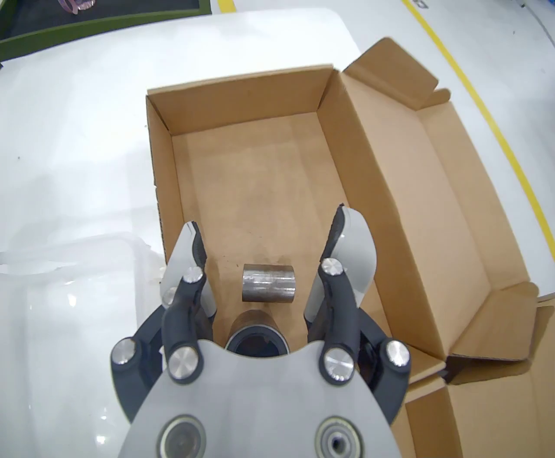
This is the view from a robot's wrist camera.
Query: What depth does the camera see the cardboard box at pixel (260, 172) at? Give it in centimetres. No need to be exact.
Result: 26 centimetres
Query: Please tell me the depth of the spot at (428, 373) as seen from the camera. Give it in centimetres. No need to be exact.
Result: 15 centimetres
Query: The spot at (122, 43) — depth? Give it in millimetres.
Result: 302 millimetres
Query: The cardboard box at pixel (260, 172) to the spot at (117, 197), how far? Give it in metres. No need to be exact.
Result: 0.17 metres
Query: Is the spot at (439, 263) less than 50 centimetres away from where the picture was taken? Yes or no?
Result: yes
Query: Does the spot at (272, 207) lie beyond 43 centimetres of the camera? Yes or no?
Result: no
